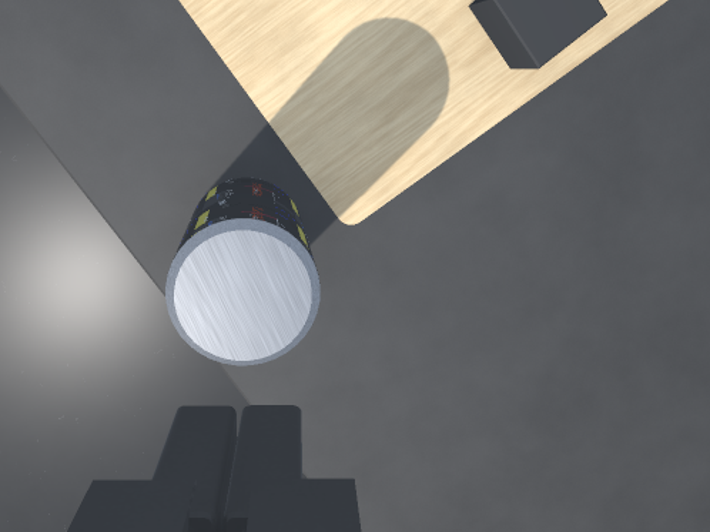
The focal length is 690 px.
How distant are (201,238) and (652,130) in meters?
0.289

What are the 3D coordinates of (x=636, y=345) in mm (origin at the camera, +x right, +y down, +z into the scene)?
(182, 51, 464)

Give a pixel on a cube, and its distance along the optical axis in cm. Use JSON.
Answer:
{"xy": [538, 9], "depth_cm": 35.1}

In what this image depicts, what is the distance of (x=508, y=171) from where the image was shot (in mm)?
420

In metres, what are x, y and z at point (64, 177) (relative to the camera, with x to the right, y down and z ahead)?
(-0.529, -0.161, 1.230)

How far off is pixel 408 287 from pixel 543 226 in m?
0.091

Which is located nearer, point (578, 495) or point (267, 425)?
point (267, 425)

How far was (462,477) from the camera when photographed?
1.553 feet

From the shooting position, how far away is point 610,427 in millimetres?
478

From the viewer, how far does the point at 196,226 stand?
0.305 meters

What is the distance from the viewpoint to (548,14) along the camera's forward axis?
1.156ft

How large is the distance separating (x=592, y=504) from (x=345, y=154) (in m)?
0.298

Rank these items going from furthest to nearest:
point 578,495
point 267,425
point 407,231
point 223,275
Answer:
point 578,495 → point 407,231 → point 223,275 → point 267,425

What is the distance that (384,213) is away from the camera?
41.6cm

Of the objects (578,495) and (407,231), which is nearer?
(407,231)

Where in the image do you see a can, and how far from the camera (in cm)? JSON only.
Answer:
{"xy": [243, 275], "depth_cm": 28.9}

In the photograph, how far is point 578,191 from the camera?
0.429m

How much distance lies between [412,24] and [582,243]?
0.560 ft

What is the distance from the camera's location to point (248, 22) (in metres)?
0.373
